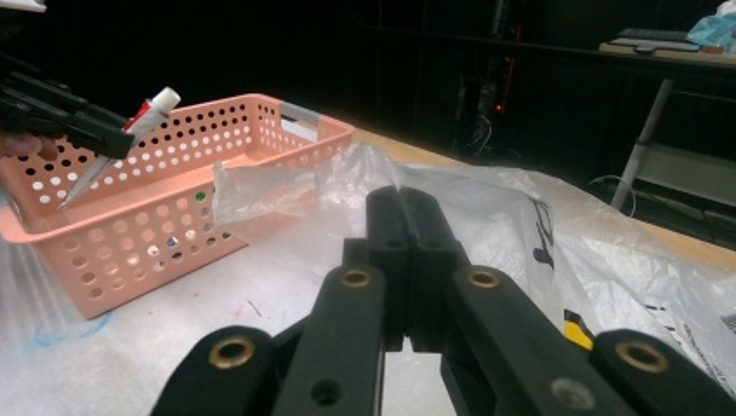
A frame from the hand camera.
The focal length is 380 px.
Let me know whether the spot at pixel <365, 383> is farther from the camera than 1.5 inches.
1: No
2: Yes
2: Yes
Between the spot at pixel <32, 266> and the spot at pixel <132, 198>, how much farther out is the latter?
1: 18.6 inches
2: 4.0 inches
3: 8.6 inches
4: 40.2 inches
2: 4.0 inches
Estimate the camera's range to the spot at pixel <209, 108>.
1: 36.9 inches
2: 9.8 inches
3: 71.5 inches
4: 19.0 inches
4: 19.0 inches
